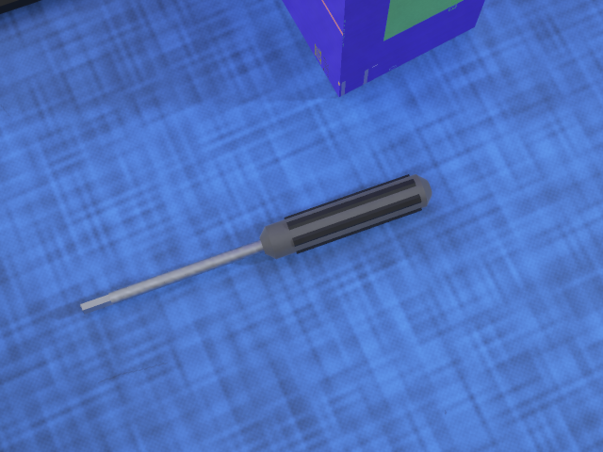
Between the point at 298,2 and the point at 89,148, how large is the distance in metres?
0.089

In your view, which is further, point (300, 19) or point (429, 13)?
point (300, 19)

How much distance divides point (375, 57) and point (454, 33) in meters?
0.037

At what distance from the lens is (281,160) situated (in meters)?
0.313

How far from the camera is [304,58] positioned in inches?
12.68

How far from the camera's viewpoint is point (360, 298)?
302 mm

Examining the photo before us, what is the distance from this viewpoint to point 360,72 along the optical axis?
0.306 metres

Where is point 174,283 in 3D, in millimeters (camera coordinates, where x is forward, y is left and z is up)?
(304, 43, -20)

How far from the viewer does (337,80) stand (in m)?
0.306

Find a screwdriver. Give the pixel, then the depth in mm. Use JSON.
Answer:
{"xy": [298, 233], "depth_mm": 295}

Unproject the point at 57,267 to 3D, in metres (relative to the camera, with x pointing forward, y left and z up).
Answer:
(0.306, 0.083, -0.014)

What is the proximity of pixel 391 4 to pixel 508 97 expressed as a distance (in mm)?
72

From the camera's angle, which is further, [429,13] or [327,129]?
[327,129]

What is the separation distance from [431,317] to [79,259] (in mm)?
121

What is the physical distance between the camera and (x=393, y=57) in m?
0.309

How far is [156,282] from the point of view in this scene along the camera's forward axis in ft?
0.970

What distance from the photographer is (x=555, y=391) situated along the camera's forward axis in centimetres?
29.4
